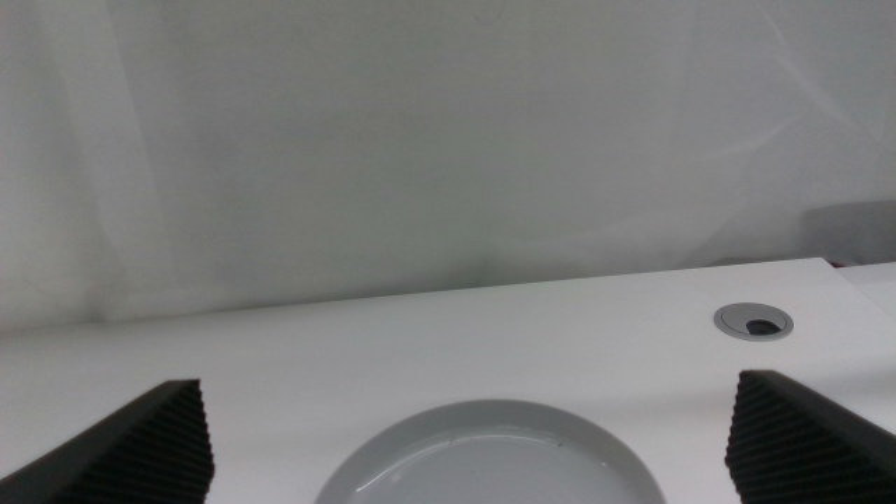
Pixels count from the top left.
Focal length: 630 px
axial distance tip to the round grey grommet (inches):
14
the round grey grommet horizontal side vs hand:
right
